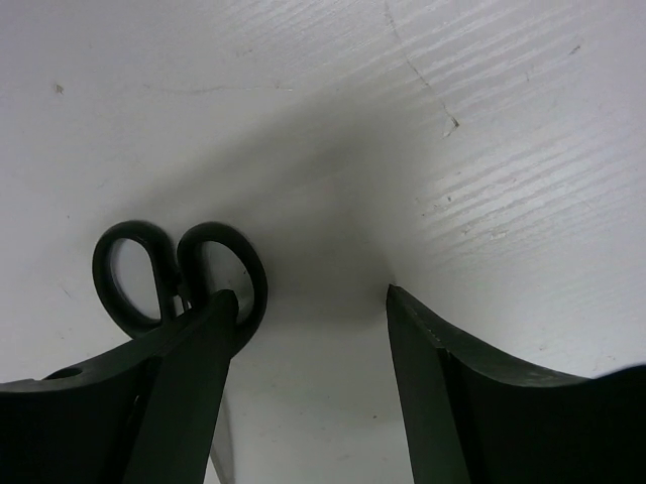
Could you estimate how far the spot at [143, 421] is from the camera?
7.4cm
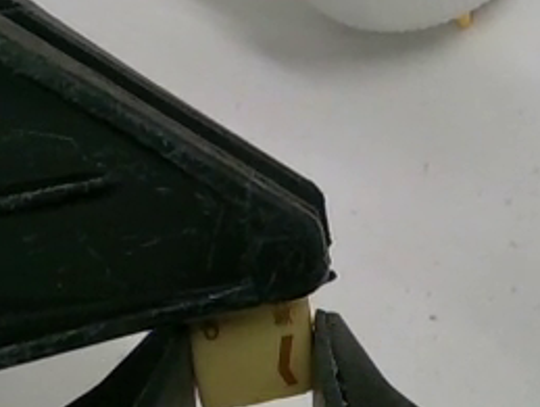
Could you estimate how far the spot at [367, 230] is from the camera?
39.6cm
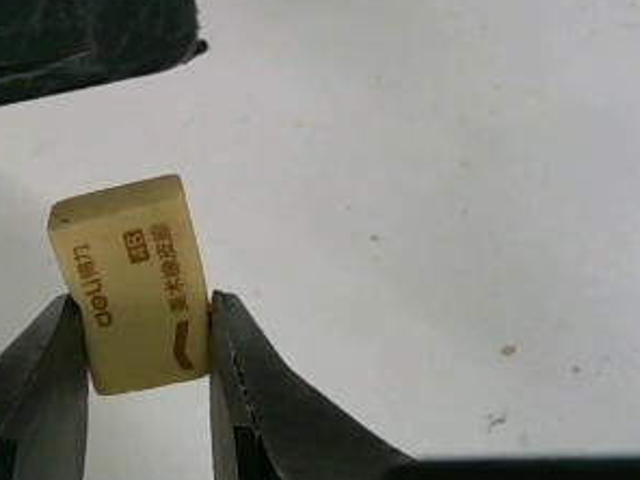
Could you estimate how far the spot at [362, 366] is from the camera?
35.9cm
